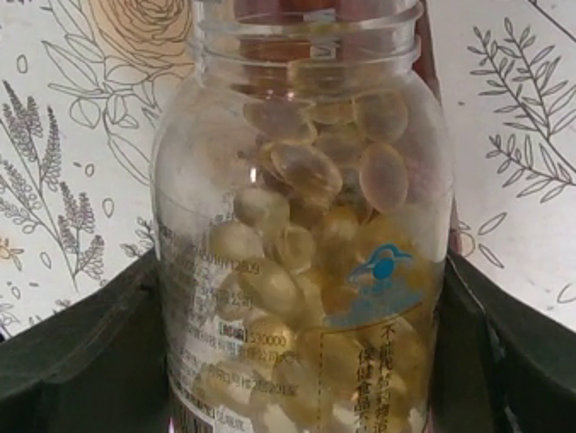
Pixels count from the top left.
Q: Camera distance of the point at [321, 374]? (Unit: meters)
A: Roughly 0.107 meters from the viewpoint.
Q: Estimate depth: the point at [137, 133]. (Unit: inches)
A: It's about 7.2 inches away.
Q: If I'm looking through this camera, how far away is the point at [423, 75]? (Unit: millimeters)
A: Maybe 144 millimeters.
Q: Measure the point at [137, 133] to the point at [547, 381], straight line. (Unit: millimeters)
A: 136 millimeters or so.
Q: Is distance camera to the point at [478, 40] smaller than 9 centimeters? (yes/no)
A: No.
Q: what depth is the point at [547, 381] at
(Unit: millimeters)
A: I'd say 73 millimeters.
